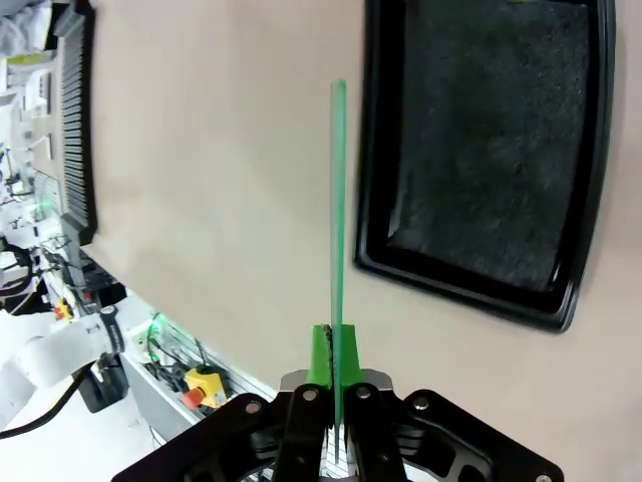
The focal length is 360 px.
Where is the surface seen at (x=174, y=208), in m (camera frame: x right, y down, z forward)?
(-0.181, -0.049, 0.414)

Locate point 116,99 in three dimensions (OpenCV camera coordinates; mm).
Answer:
(-316, -229, 460)

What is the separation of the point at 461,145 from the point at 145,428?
336.5 centimetres

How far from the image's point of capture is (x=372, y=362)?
0.284m

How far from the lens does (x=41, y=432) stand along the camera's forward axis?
2.229m

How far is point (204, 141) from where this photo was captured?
346 mm

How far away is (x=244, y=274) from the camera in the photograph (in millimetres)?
359

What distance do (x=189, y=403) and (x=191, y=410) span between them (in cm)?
21.6

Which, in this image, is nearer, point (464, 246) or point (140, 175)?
point (464, 246)

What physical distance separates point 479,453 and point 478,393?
0.171 metres

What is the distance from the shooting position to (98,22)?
467mm

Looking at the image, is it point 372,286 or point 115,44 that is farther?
point 115,44

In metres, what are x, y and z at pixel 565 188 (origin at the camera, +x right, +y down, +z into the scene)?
(0.127, -0.032, 0.157)

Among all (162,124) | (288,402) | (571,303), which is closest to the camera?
(288,402)

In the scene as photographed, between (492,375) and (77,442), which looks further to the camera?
(77,442)

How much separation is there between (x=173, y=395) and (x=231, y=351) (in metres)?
0.646

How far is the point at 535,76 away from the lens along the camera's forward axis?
0.151 m

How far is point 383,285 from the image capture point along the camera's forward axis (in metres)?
0.259

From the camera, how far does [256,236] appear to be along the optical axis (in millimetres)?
332

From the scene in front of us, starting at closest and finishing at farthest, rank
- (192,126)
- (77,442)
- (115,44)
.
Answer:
(192,126) < (115,44) < (77,442)

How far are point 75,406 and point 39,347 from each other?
9.425 ft

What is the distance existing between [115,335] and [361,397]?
2.924 feet

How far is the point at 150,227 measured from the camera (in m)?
0.467
